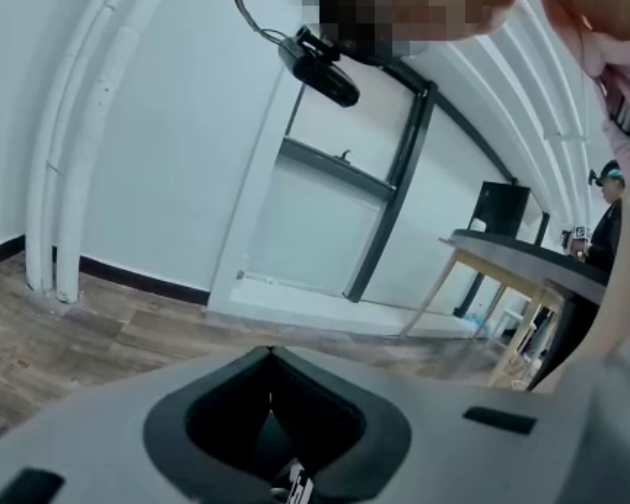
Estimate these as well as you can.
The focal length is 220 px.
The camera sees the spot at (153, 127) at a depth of 0.62 metres.
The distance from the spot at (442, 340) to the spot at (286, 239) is 1.62 metres.
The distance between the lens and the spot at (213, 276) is 0.93 metres.
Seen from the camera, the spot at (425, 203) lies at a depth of 1.66 metres.
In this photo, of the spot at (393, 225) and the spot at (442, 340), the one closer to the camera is the spot at (393, 225).
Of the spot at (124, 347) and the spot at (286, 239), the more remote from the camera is the spot at (286, 239).
